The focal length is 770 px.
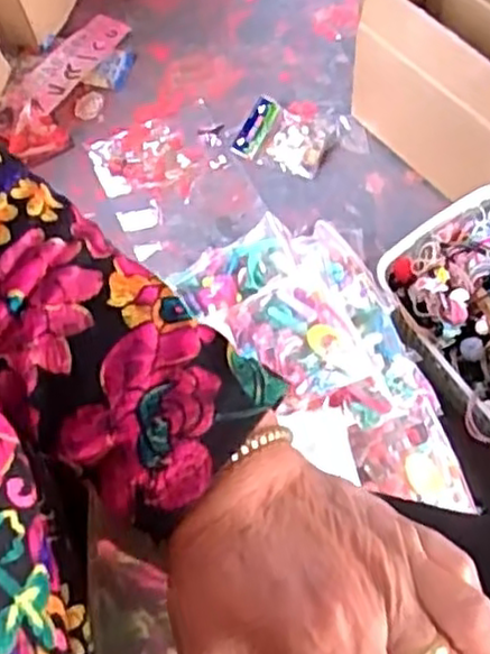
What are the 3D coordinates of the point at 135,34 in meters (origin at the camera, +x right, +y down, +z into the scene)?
(-0.151, -0.399, 1.017)

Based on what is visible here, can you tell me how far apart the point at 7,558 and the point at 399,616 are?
125mm

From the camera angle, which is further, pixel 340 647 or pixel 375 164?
pixel 375 164

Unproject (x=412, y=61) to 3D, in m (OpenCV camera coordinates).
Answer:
(0.177, -0.281, 0.778)

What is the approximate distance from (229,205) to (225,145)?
86 mm

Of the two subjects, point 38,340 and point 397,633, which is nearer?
point 397,633

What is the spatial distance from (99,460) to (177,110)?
2.398 feet

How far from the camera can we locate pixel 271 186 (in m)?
0.91

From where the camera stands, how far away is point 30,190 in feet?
1.06

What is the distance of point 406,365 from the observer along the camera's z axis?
26.04 inches

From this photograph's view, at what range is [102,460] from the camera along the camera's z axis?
299mm

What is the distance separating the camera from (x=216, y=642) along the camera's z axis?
0.894 ft

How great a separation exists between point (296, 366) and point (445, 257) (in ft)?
0.80

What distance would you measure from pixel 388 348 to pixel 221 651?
42.5 cm

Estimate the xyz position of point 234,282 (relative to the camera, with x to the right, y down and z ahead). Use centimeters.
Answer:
(-0.8, -3.8, 62.6)

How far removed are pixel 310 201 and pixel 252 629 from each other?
0.68 meters

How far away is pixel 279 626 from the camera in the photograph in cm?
26.0

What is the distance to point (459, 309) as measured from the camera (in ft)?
2.34

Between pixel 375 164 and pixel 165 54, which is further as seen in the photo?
pixel 165 54

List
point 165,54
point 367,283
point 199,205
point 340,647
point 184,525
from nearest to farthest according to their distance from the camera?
1. point 340,647
2. point 184,525
3. point 367,283
4. point 199,205
5. point 165,54

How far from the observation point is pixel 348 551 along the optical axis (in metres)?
0.27

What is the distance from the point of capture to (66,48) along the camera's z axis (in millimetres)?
998

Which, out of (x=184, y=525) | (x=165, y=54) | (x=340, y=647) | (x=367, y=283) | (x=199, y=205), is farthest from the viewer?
(x=165, y=54)
